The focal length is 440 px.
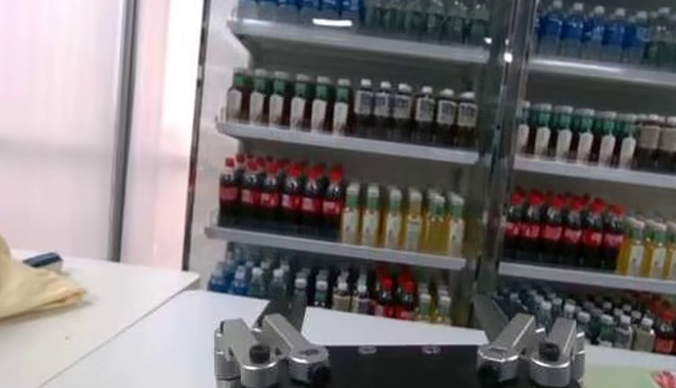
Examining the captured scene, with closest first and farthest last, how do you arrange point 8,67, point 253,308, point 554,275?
point 253,308 → point 554,275 → point 8,67

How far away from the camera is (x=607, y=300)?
1616 mm

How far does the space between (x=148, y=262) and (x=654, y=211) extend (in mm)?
2396

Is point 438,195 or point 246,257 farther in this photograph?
point 246,257

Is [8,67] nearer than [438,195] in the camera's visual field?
No

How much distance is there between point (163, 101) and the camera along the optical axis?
7.491 ft

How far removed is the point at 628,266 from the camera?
56.57 inches

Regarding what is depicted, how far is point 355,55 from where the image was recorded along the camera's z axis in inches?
63.90

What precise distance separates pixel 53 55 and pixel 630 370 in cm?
256.6

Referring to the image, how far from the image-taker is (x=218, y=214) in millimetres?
1567

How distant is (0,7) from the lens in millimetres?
2171

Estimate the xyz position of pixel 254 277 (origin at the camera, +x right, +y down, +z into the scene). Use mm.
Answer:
(-285, 287, 1529)

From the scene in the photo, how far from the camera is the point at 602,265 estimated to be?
1.466 meters

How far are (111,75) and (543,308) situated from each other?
7.157ft

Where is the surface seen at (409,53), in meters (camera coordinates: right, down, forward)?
(0.244, -0.477, 1.486)

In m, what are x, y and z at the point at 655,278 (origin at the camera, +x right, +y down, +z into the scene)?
(1.091, 0.290, 1.431)

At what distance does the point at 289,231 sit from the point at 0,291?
101.5 cm

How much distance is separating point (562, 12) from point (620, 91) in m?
0.386

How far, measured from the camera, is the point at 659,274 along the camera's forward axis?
4.691ft

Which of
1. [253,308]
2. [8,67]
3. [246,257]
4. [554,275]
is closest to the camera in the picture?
[253,308]

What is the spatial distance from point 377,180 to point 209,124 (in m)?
0.689

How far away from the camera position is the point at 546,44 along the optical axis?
1.501 metres

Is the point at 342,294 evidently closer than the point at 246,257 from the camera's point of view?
Yes
